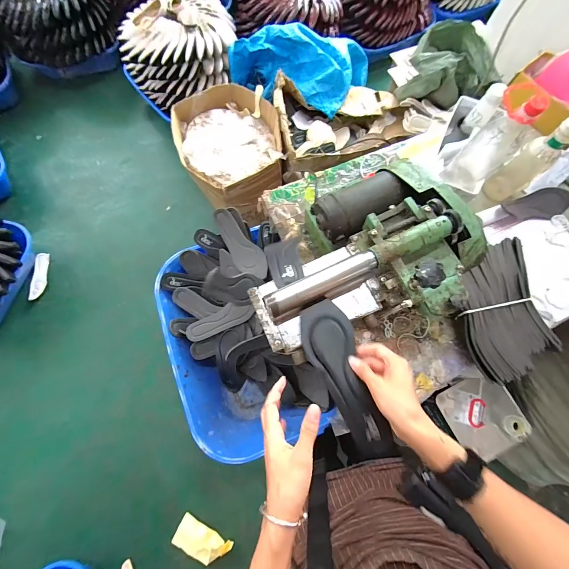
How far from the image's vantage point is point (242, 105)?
1.269 meters

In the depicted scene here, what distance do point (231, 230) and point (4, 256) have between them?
1032 millimetres

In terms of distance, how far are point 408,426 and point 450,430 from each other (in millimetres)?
750

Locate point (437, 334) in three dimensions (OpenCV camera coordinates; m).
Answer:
(0.335, 0.109, 0.638)

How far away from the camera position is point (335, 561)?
0.353m

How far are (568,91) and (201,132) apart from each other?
1175mm

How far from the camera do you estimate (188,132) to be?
1200mm

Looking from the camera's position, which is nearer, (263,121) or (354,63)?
(263,121)

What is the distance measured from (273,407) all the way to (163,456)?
3.769 ft

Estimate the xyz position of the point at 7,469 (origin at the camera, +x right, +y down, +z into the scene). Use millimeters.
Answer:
(-1182, 788, 1245)

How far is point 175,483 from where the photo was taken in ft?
3.934

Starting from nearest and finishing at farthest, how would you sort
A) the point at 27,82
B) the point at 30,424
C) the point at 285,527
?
1. the point at 285,527
2. the point at 30,424
3. the point at 27,82

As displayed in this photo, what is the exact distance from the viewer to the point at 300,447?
1.075ft

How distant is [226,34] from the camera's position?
4.263ft

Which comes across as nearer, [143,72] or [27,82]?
[143,72]

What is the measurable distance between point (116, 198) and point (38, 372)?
0.912m

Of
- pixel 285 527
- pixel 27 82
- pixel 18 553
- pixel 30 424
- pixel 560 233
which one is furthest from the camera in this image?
pixel 27 82

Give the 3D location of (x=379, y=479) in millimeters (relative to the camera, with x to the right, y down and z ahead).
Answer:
(154, 316, 473)

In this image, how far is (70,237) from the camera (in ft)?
4.791

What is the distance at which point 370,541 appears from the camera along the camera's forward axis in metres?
0.355

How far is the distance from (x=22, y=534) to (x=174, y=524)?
57.9 cm

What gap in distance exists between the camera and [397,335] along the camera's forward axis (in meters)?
0.671

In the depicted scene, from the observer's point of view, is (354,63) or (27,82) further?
(27,82)
